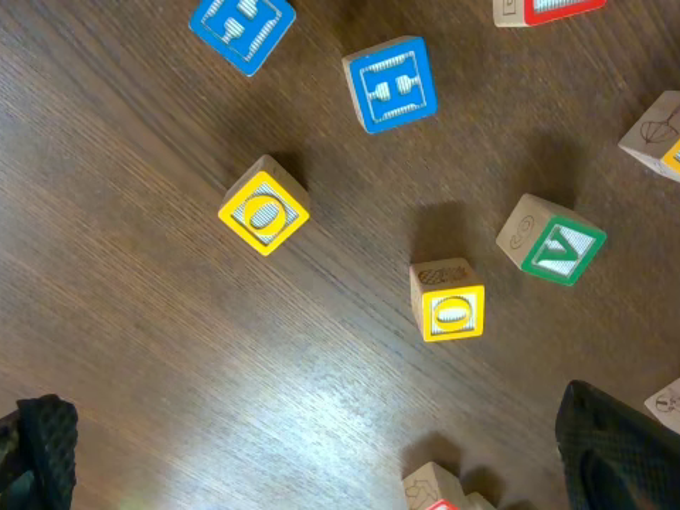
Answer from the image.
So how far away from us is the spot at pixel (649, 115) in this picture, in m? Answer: 0.224 meters
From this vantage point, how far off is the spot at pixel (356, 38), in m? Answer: 0.204 meters
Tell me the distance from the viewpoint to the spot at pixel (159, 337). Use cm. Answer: 26.4 centimeters
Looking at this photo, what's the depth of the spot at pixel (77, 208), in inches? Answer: 8.9 inches
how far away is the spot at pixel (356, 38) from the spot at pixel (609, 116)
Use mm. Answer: 127 millimeters
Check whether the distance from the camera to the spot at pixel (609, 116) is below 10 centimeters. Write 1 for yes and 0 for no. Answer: 0
